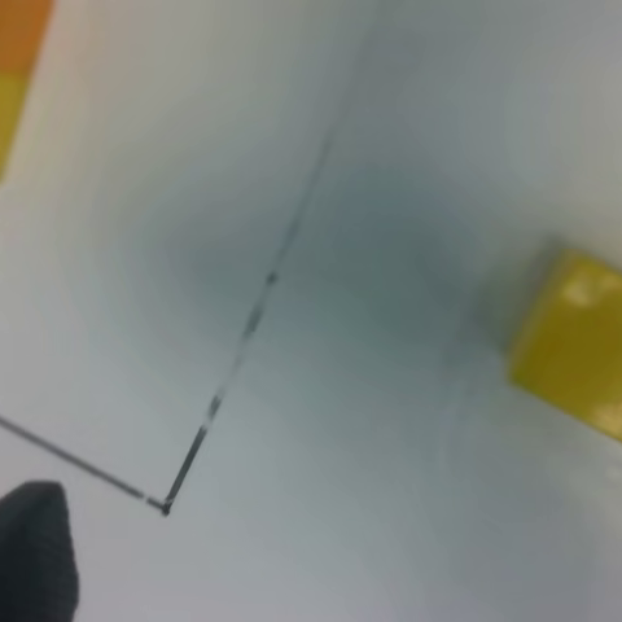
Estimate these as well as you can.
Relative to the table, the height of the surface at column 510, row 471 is 0.0 centimetres.
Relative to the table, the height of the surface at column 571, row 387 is 2.0 centimetres.
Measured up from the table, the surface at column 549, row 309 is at 1.9 centimetres.
